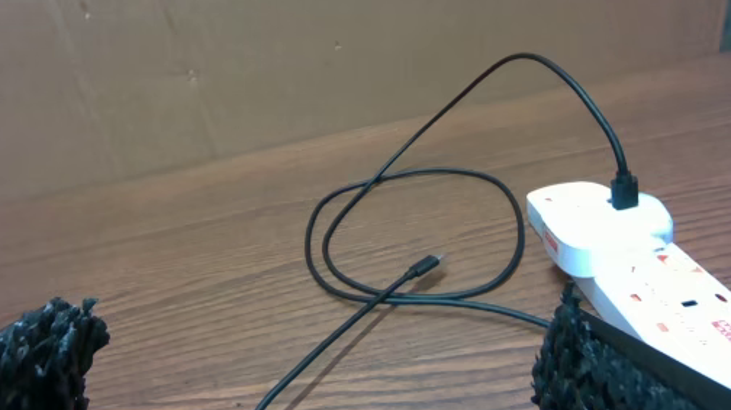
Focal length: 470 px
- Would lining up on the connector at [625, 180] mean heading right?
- Yes
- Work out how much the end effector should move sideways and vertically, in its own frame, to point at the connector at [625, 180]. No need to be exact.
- Right by 18 cm, down by 6 cm
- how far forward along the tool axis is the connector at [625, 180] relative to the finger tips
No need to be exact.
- Roughly 18 cm
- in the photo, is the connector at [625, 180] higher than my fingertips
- Yes
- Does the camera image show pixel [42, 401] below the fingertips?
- Yes
